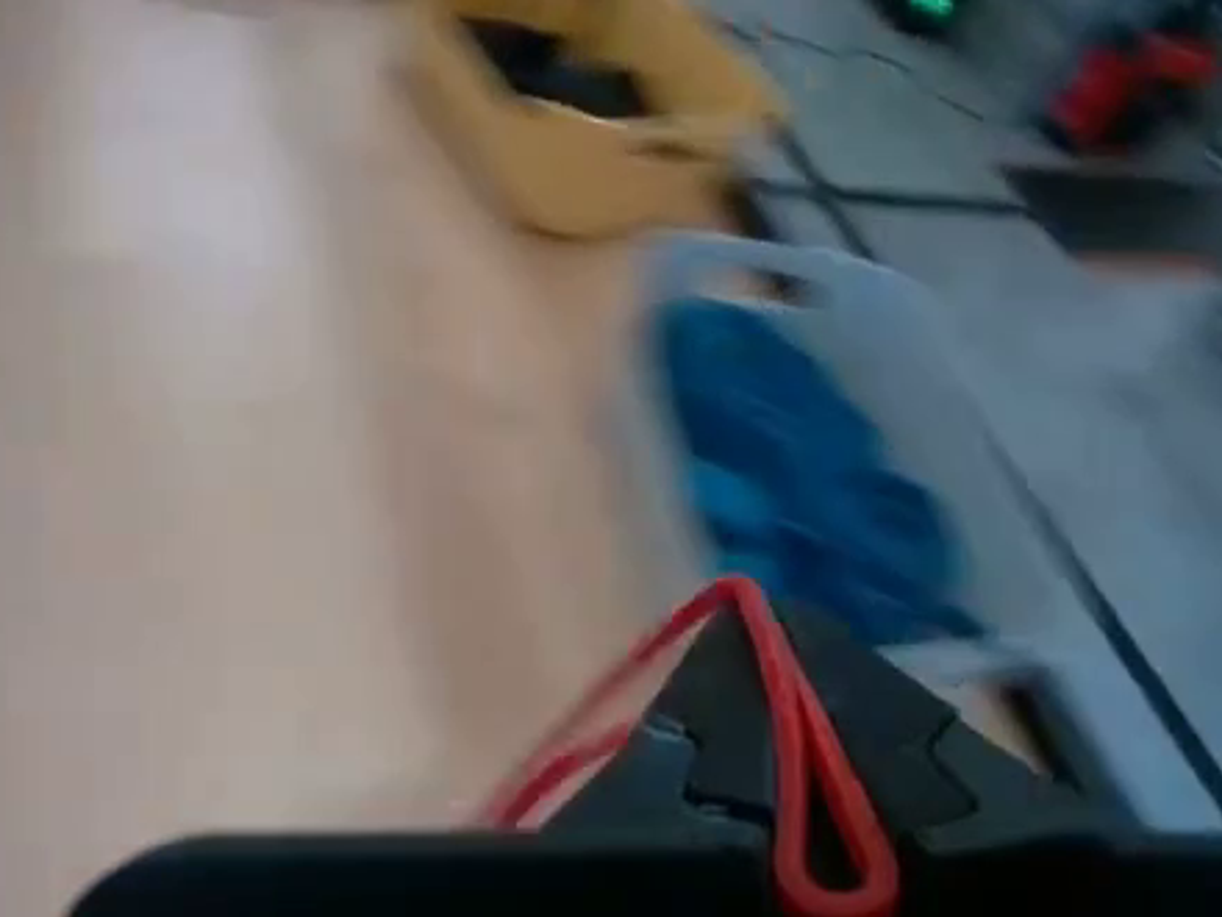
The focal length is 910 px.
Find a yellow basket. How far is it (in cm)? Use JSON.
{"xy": [590, 176], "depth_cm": 43.3}
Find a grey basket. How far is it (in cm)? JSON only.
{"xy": [867, 323], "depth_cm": 42.9}
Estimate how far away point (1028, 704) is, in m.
0.396
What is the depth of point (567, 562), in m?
0.358
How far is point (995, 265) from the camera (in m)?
2.379
